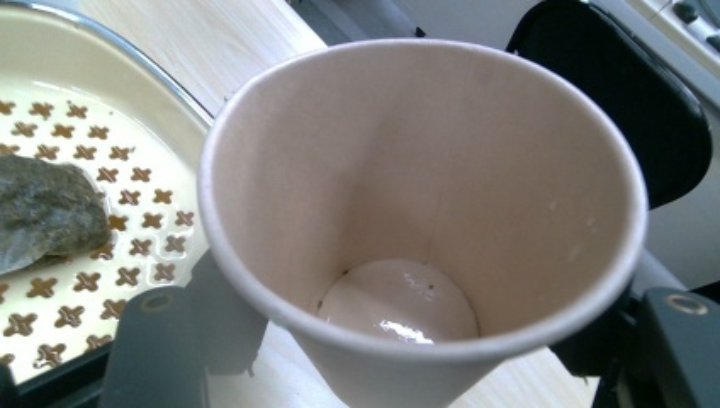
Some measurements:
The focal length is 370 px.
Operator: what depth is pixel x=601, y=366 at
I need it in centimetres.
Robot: 7.2
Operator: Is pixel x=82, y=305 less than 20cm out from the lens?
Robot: yes
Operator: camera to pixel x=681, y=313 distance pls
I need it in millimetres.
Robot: 61
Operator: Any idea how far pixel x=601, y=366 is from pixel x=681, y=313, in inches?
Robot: 0.7
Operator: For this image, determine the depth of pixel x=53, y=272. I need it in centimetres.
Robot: 11.6
